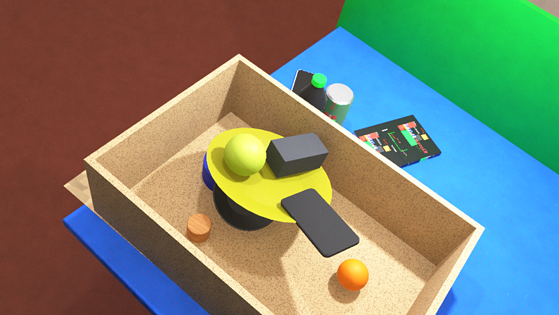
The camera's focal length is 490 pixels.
**Question:** What is the depth value of point column 163, row 171, in meters? Reply in plain English.
**Answer:** The depth is 1.041 meters.

**Question:** Looking at this photo, would you say the phone at column 320, row 222 is nearer to the camera than the book at column 400, row 141?
**Answer:** yes

**Question:** Give the depth of the block at column 296, row 154 relative to the camera. (Unit: meters) Reply in plain English.
**Answer:** Close to 0.951 meters.

**Question:** Give me the range from the camera to the cylinder at column 198, row 228. (Unit: meters) Reply in plain English.
**Answer:** Around 0.938 meters.

**Question:** Along the viewing direction, how far away is point column 48, row 173, in meters? Reply in plain English.
**Answer:** I'd estimate 2.010 meters.

